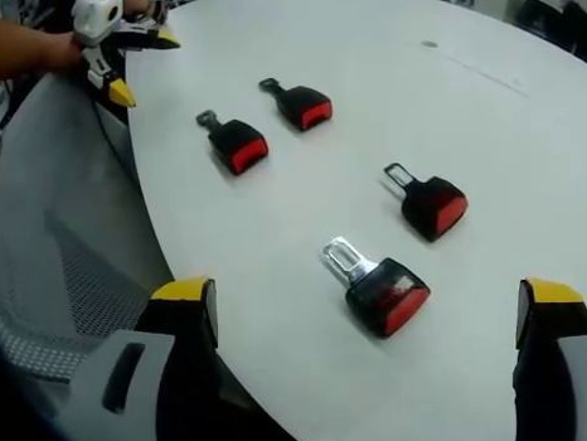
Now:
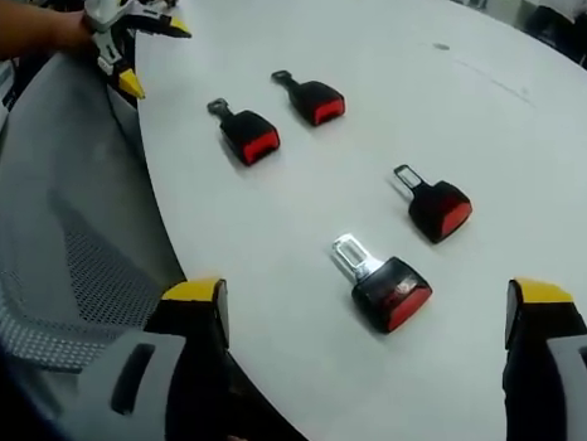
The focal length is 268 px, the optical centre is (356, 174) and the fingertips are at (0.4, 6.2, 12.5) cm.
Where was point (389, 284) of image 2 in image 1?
[384, 286]
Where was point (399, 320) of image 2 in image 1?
[397, 323]
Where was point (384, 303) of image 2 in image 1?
[379, 306]
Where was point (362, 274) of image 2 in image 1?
[355, 277]
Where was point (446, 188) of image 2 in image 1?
[439, 184]
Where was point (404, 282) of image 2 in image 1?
[400, 284]
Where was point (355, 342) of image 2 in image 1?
[351, 346]
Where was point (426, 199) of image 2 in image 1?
[419, 196]
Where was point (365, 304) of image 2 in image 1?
[360, 308]
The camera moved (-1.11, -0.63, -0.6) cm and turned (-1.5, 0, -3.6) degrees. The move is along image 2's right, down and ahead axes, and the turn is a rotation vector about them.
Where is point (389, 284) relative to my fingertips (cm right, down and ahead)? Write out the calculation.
Same point in image 1: (384, 286)
Lens distortion: too large to triangulate
Estimated depth ~ 19.6 cm
Right of the camera ~ 2.6 cm
Down from the camera ~ 8.6 cm
Offset = (right, down, depth) - fingertips = (2.6, 8.6, 19.6) - (0.4, 6.2, 12.5) = (2.2, 2.4, 7.1) cm
Would the fingertips close on that exact spot? no
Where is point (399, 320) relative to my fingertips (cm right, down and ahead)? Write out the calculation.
Same point in image 1: (397, 323)
Lens distortion: too large to triangulate
Estimated depth ~ 18.7 cm
Right of the camera ~ 3.4 cm
Down from the camera ~ 11.5 cm
Offset = (right, down, depth) - fingertips = (3.4, 11.5, 18.7) - (0.4, 6.2, 12.5) = (3.0, 5.3, 6.2) cm
Would the fingertips close on that exact spot? no
